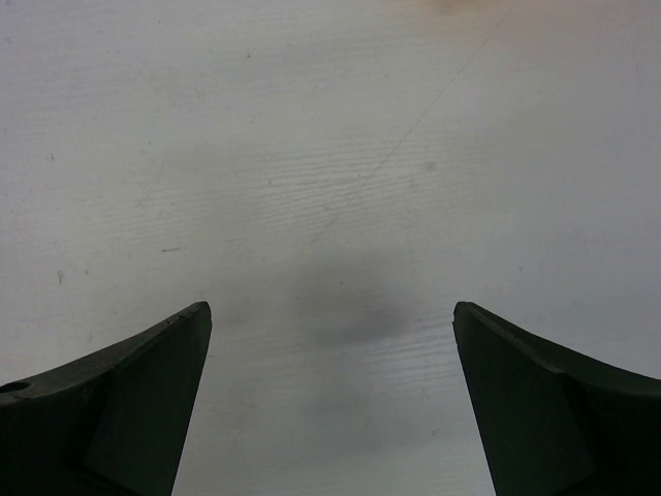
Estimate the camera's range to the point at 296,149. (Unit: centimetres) around 21.6cm
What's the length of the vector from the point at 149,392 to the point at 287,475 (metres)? around 0.157m
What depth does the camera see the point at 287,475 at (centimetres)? around 22.6cm
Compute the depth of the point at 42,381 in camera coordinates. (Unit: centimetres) around 7.8cm
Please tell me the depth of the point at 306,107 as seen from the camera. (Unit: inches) around 8.4in
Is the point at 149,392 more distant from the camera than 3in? yep
